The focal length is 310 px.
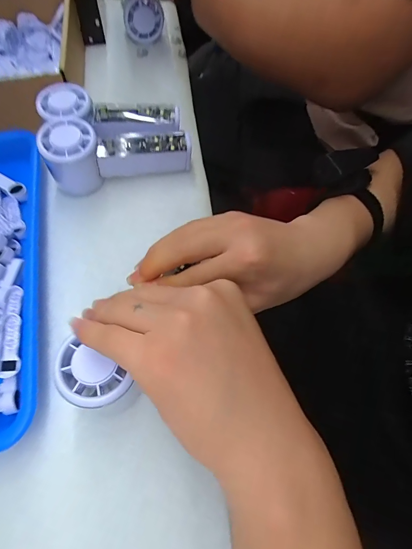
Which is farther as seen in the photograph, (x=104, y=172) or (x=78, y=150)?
(x=104, y=172)

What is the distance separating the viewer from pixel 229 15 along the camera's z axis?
1.162 feet

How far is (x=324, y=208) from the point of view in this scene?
1.020 feet

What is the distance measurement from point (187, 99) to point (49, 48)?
0.197 meters

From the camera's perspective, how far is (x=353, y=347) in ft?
1.440

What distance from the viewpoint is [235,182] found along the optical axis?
2.151ft

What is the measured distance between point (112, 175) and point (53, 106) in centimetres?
9.2

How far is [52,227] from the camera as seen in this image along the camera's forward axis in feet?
1.030

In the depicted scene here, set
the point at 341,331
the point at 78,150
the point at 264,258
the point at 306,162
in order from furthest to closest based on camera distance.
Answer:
1. the point at 306,162
2. the point at 341,331
3. the point at 78,150
4. the point at 264,258

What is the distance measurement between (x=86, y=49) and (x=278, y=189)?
15.98 inches

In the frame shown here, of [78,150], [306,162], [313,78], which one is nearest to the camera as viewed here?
[78,150]

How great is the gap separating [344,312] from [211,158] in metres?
0.378

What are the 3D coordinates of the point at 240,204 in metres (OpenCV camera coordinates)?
(0.076, -0.157, 0.707)

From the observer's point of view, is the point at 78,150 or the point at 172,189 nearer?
the point at 78,150

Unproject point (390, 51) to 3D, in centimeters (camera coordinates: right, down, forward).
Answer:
(18.3, -22.3, 33.1)

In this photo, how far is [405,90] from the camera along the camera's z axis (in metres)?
0.429

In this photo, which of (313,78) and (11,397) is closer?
(11,397)

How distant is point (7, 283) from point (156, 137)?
0.694 ft

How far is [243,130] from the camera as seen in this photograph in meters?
0.548

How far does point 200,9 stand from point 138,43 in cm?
15.1

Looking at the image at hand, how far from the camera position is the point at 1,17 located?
1.404 ft

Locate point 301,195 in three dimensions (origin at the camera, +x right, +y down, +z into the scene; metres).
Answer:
(0.184, -0.154, 0.625)

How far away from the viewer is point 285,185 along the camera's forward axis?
621mm
